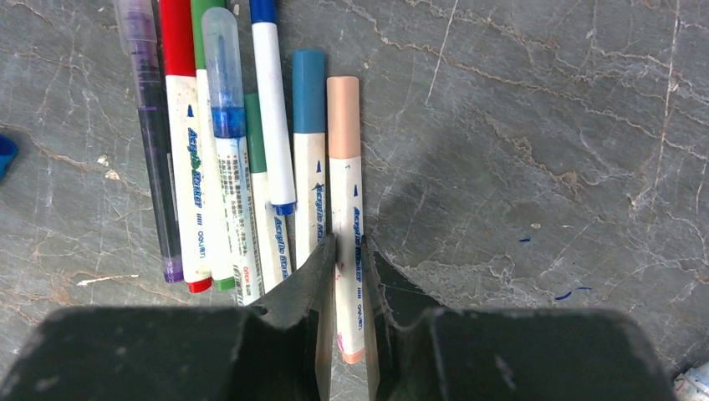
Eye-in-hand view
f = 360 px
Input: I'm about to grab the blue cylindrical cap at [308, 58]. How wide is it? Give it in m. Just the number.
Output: 0.012
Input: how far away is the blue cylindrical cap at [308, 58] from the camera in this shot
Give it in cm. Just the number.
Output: 13.2
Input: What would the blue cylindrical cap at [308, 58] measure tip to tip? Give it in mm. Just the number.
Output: 30
